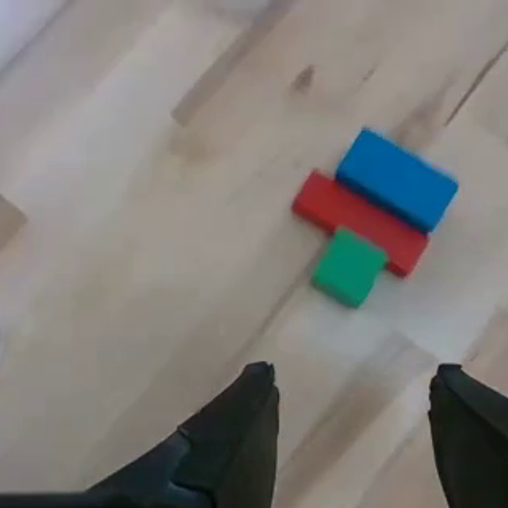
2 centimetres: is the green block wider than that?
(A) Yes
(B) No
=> (A)
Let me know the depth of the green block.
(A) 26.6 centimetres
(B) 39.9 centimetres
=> (A)
